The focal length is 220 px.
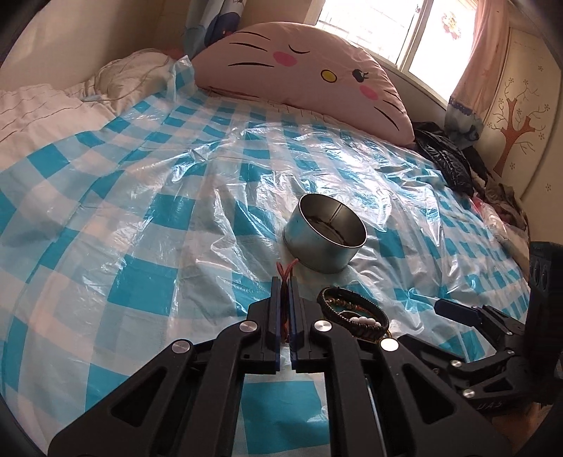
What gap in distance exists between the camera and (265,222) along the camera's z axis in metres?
0.278

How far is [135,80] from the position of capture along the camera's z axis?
1.390ft

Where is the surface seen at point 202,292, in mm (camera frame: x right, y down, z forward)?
(-67, 55, 174)

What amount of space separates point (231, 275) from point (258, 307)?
0.360ft

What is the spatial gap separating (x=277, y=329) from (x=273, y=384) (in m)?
0.076

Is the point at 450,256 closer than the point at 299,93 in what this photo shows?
Yes

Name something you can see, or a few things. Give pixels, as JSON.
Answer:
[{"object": "white quilt", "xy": [46, 105]}, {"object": "black braided band", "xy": [352, 309]}]

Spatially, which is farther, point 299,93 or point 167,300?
point 299,93

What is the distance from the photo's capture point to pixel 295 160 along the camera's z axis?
47.4cm

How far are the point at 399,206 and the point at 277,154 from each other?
281 millimetres

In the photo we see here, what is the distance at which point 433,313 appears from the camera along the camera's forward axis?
223mm

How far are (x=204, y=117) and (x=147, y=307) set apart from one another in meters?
0.560

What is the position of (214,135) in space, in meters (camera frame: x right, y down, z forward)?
(-0.151, -0.217, 0.457)

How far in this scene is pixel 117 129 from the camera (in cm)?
29.7

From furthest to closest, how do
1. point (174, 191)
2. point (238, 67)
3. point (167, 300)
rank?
point (238, 67), point (174, 191), point (167, 300)

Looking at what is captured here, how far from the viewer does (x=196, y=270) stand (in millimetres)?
191

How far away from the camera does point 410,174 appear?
2.113ft

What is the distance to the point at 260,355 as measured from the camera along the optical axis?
6.8cm
